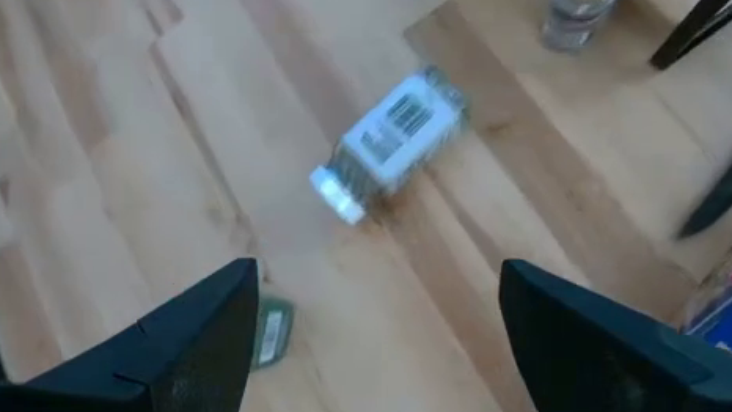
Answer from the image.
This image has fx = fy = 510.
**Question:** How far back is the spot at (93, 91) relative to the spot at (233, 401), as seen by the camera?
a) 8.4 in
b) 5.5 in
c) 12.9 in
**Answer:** c) 12.9 in

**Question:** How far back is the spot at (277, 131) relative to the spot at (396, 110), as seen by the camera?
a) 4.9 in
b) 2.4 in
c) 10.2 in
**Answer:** b) 2.4 in

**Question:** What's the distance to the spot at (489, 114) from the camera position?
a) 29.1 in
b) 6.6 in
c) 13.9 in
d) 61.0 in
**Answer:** c) 13.9 in

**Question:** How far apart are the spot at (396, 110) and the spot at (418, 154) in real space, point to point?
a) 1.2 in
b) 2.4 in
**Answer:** a) 1.2 in

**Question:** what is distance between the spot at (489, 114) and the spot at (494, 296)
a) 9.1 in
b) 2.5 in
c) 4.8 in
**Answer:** c) 4.8 in

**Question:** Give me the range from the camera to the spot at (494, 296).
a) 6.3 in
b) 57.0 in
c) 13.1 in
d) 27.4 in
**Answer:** c) 13.1 in

